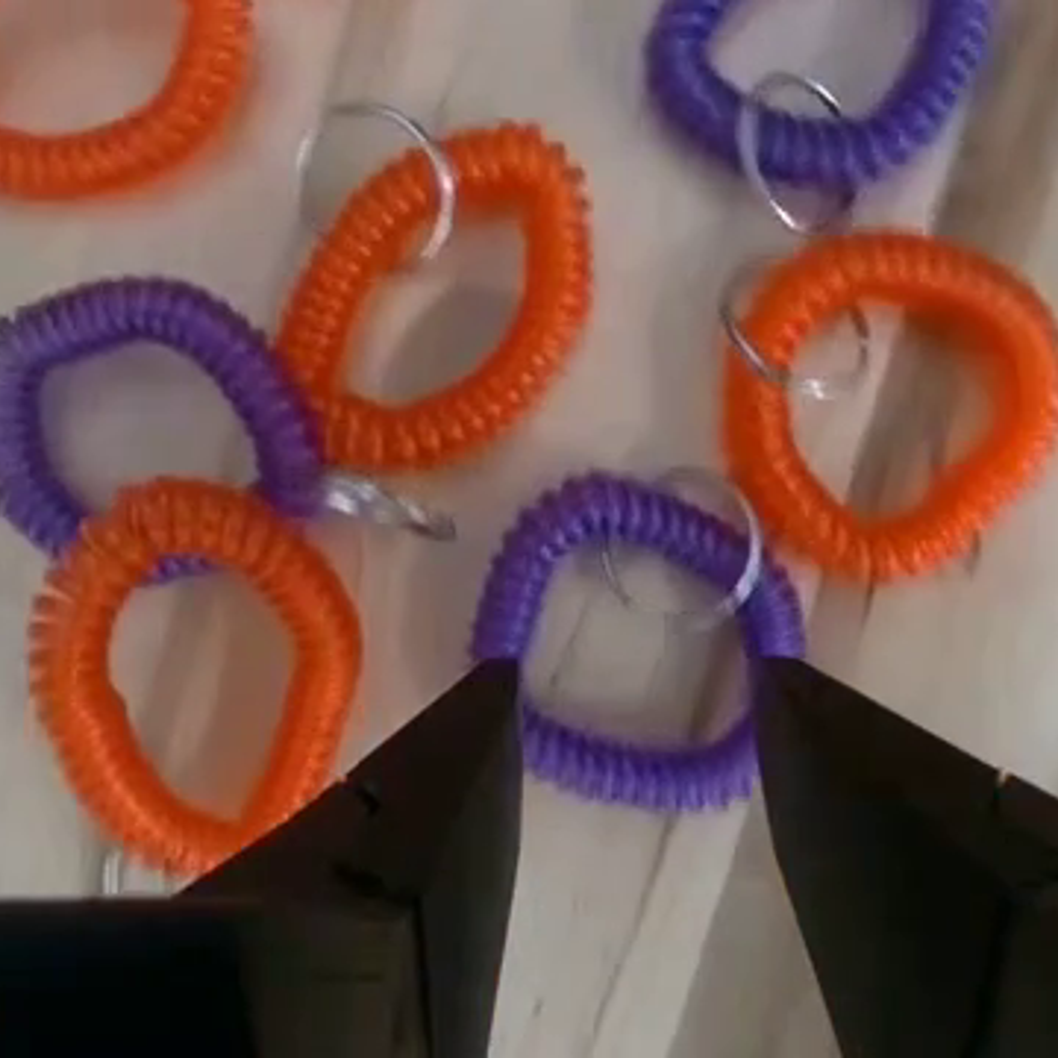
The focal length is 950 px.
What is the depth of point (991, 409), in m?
0.148
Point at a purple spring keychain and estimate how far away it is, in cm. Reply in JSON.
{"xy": [601, 509], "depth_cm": 14.2}
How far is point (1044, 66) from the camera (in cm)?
15.4
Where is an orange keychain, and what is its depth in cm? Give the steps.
Pixel: (903, 268)
Edges: (762, 517), (1007, 272)
Size in the image = sqrt((1007 - 762)^2 + (517 - 272)^2) = 346 px
Actual size ≈ 5.2 cm
Depth = focal length * actual size / size in the image = 950 * 5.2 / 346 = 14.3 cm
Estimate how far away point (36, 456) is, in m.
0.144
